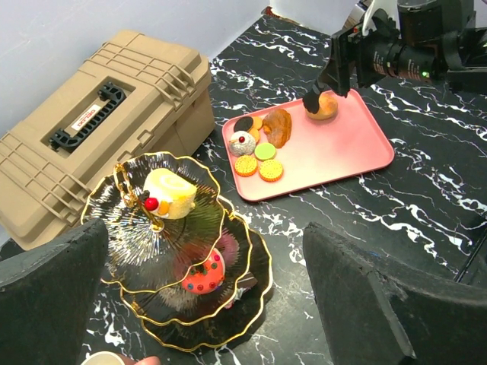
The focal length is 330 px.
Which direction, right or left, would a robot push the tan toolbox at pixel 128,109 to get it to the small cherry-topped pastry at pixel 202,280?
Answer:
right
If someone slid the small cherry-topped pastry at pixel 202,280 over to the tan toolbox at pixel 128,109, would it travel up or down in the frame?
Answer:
up
